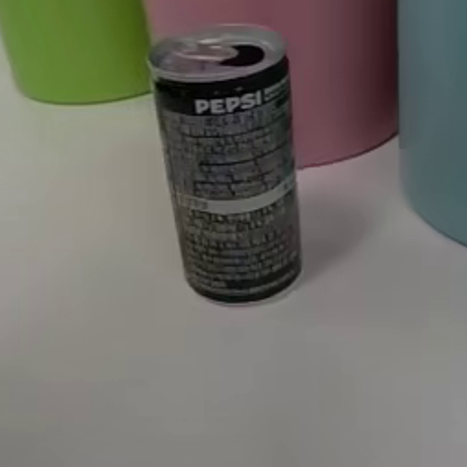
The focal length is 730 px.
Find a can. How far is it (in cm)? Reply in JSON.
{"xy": [223, 111], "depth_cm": 25.4}
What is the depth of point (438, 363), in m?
0.262
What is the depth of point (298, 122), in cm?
38.0
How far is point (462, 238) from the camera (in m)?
0.318
